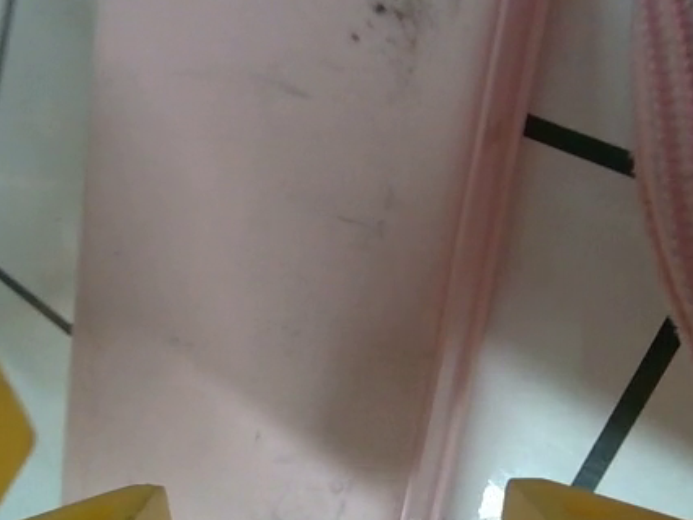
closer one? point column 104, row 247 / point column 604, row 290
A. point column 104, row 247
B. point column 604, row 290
B
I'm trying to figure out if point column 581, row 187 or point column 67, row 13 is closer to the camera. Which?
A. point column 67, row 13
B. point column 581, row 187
B
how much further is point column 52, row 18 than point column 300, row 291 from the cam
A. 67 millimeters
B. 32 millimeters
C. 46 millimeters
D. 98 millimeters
A
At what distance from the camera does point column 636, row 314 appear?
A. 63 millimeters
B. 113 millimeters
B
